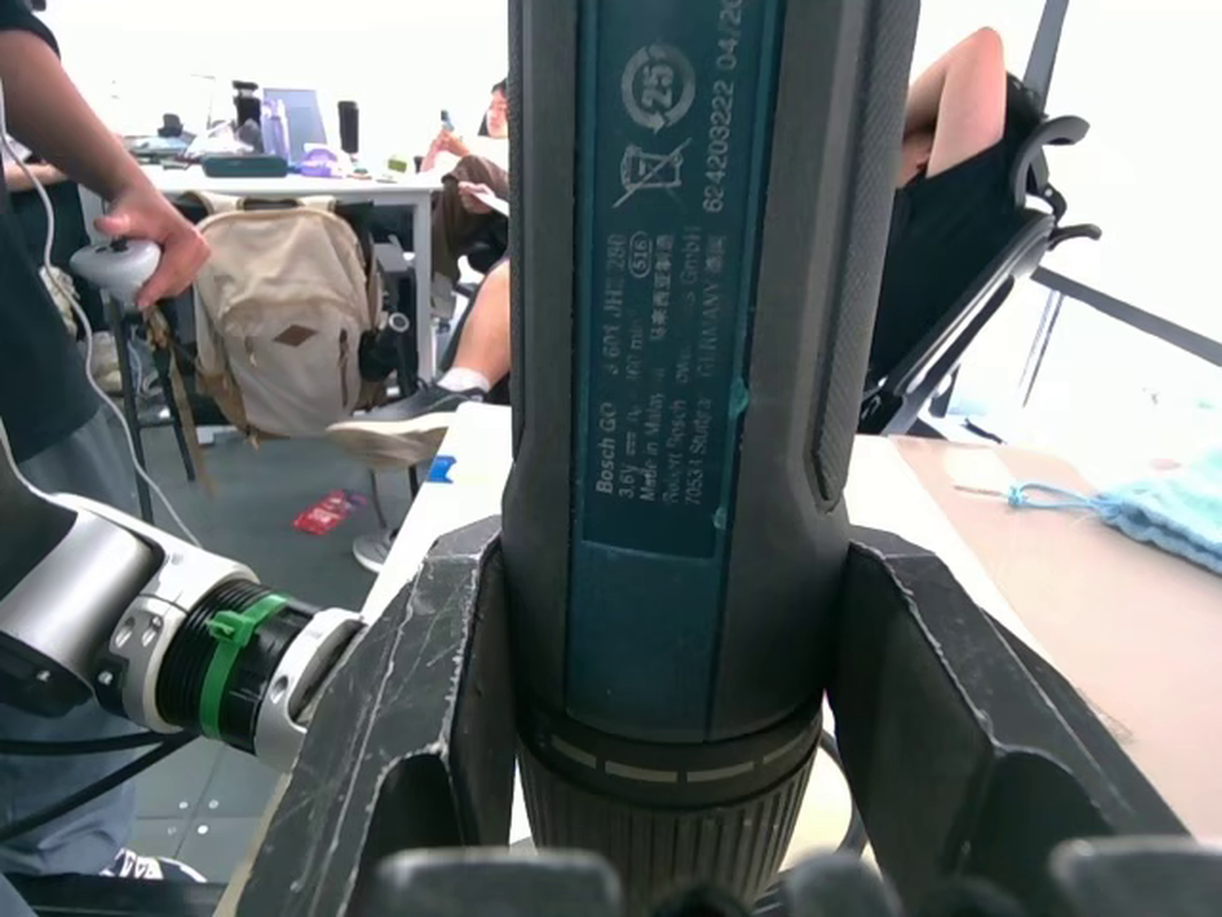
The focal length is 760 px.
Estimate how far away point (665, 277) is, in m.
0.062
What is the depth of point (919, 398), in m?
1.216
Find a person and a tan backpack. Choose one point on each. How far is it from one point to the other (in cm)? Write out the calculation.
Person: pixel (168, 234), depth ≈ 70.4 cm
Tan backpack: pixel (289, 318), depth ≈ 119.6 cm
Offset in the image plane ≈ 10.1 cm
Depth offset = 119.6 - 70.4 = 49.2 cm
Straight-line distance = √(offset in the image plane² + depth offset²) = √(10.1² + 49.2²) = 50.2 cm
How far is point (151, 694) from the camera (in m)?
0.256
